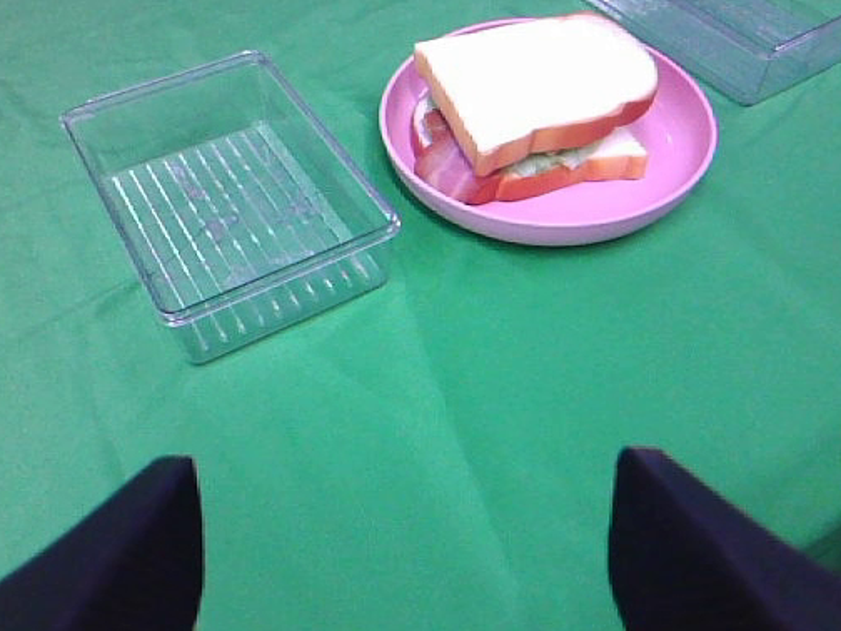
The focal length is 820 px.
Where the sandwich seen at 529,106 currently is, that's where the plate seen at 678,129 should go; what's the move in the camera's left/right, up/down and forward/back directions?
Left 10.4 centimetres, up 0.5 centimetres, back 4.7 centimetres
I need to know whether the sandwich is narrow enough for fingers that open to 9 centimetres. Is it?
Nope
